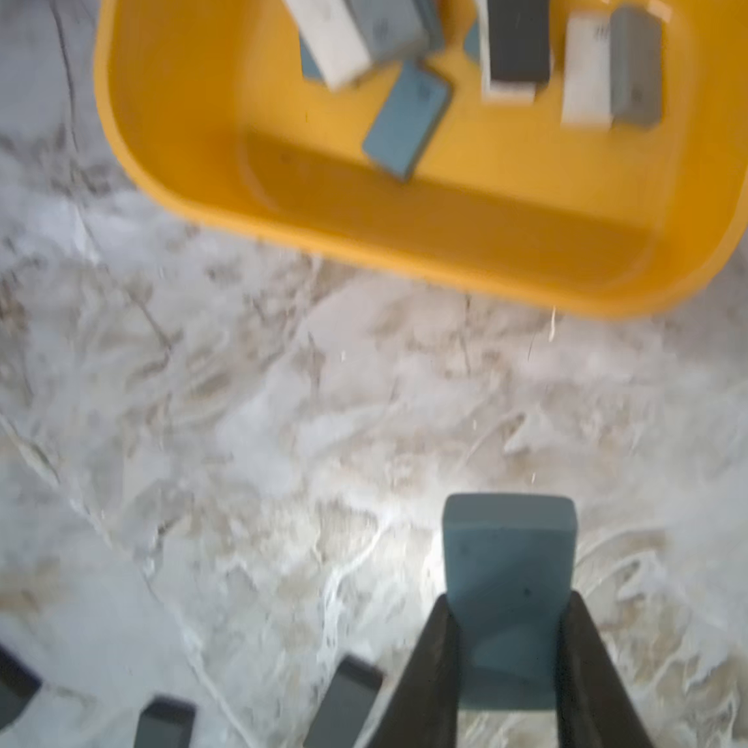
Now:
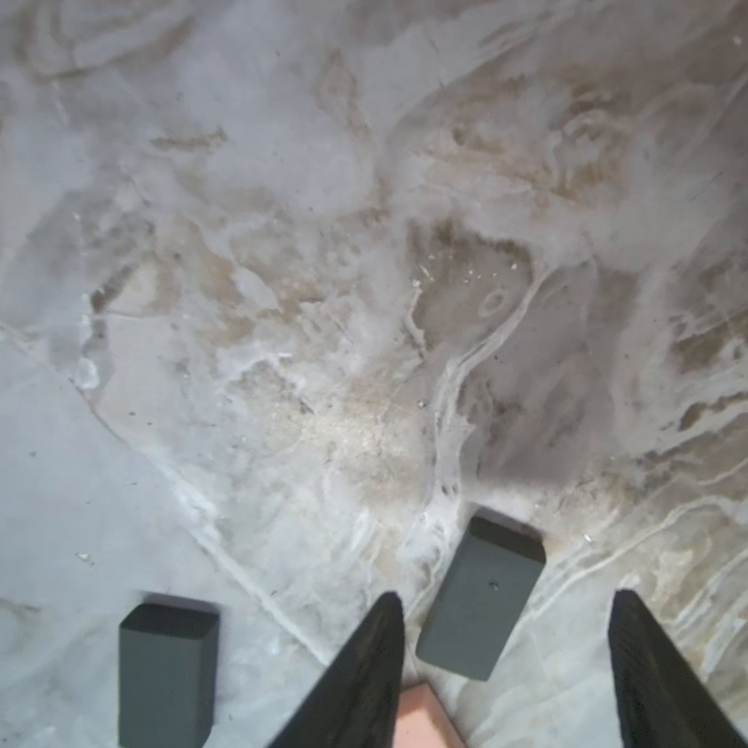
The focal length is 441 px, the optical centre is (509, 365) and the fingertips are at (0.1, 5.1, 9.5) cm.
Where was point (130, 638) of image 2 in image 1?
[145, 722]
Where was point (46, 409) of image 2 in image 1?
[125, 583]
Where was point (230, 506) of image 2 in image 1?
[211, 644]
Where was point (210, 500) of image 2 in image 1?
[200, 640]
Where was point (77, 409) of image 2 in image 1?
[140, 584]
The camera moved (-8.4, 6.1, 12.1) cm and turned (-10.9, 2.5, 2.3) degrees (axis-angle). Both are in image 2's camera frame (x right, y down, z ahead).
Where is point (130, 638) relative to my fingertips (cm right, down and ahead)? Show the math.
In image 1: (145, 722)
Lens distortion: small, but non-square pixels can throw off triangulation
Estimated depth: about 13.0 cm
Right of the camera: about -11.2 cm
Down from the camera: about 7.5 cm
From the fingertips = (right, down, depth) - fingertips = (-11.2, 7.5, 13.0) - (0.1, 5.1, 9.5) = (-11.3, 2.4, 3.5) cm
Would closing now pinch that exact spot? no
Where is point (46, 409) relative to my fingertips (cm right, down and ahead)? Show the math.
In image 1: (125, 583)
Lens distortion: small, but non-square pixels can throw off triangulation
Estimated depth: about 12.4 cm
Right of the camera = (x - centre x) * depth / focal length = (46 - 509) * 12.4 / 441 = -13.0 cm
Down from the camera = (y - centre y) * depth / focal length = (409 - 365) * 12.4 / 441 = 1.2 cm
From the fingertips = (right, down, depth) - fingertips = (-13.0, 1.2, 12.4) - (0.1, 5.1, 9.5) = (-13.1, -3.9, 2.9) cm
Would closing now pinch that exact spot? no
